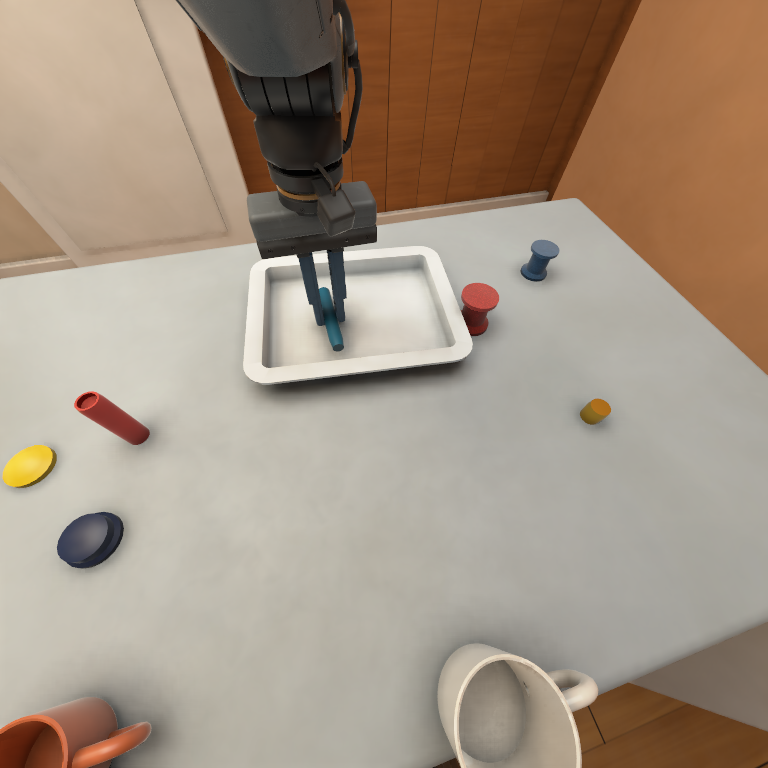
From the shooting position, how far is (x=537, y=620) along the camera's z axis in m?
0.31

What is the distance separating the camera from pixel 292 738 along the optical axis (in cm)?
26.5

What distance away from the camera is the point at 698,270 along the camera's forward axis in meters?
1.05

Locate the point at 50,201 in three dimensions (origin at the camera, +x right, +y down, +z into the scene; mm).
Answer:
(-1315, -720, 1302)

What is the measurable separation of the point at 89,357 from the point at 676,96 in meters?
1.65

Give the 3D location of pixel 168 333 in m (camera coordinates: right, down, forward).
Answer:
(-0.316, -0.074, 0.484)

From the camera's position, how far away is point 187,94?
116.6 cm

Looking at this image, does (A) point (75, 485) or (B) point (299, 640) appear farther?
(A) point (75, 485)

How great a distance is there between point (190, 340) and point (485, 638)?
0.51 metres

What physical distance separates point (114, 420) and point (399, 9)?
5.605 feet

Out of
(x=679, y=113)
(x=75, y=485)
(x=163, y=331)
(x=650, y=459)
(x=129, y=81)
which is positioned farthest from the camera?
(x=129, y=81)

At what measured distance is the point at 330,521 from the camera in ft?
1.16

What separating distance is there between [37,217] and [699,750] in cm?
274.6

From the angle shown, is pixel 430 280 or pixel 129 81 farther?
pixel 129 81

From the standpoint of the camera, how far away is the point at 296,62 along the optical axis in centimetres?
18.6

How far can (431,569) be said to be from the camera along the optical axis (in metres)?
0.33

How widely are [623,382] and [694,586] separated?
242mm

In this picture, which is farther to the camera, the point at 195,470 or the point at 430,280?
the point at 430,280

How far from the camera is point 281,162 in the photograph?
11.08 inches

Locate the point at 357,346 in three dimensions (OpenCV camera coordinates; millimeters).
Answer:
(-38, -54, 475)

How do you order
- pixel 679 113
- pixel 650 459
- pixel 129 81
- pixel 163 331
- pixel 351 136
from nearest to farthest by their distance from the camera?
1. pixel 351 136
2. pixel 650 459
3. pixel 163 331
4. pixel 679 113
5. pixel 129 81

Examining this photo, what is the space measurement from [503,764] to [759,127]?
4.690ft

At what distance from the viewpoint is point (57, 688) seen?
277mm
